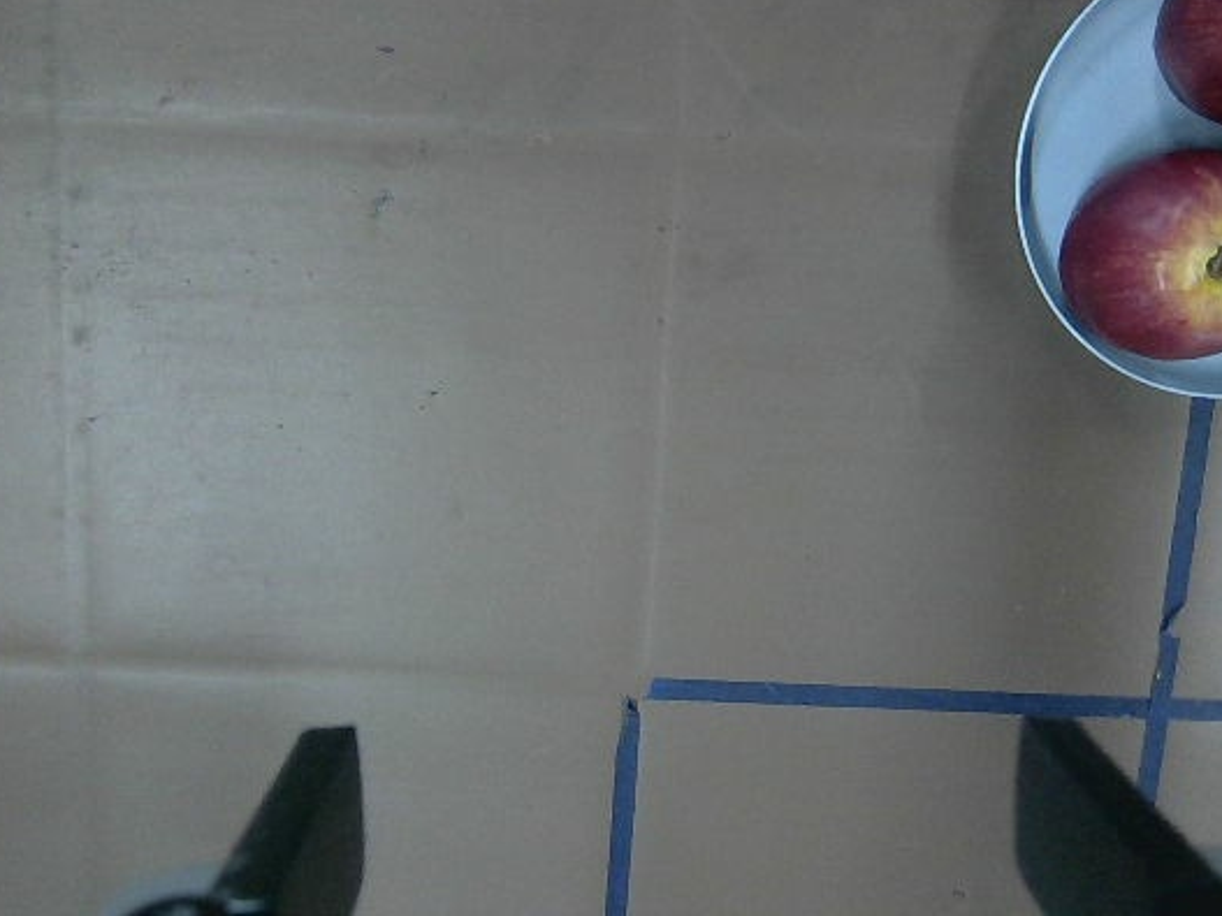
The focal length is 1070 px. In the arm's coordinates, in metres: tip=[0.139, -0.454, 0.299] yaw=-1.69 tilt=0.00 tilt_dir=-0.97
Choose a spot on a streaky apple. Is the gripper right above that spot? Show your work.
Streaky apple: pixel (1183, 253)
Going straight down, the gripper lands at: (633, 431)
Error right in the picture ≈ 0.197 m
Error up in the picture ≈ 0.072 m
Picture right, in the arm's axes = (cos(yaw), sin(yaw)) = (cos(-1.69), sin(-1.69)) = (-0.119, -0.993)
Picture up, in the arm's axes = (-sin(yaw), cos(yaw)) = (0.993, -0.119)
Move = error right × picture right + error up × picture up = 0.197 × (-0.119, -0.993) + 0.072 × (0.993, -0.119) = (0.048, -0.204) m
New position = tip + move = (0.139, -0.454) + (0.048, -0.204) = (0.187, -0.658) m
Length of the move = √(0.048² + (-0.204)²) = 0.210 m
Lined up (within 0.02 m)? 0.210 ≥ 0.02, so no
